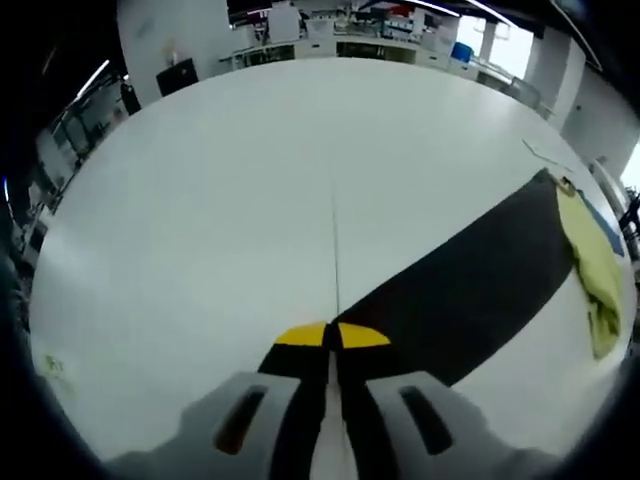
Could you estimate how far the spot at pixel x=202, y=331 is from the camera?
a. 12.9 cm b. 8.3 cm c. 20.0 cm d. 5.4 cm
a.
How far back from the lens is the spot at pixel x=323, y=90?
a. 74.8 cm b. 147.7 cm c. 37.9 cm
c.
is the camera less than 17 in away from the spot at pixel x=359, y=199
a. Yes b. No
a.
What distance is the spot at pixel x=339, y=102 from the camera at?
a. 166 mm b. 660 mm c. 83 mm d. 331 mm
d.
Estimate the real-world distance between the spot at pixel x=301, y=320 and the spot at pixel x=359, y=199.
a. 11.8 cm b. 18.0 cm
a.
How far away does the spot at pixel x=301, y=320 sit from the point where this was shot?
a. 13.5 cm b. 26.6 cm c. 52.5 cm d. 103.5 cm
a.
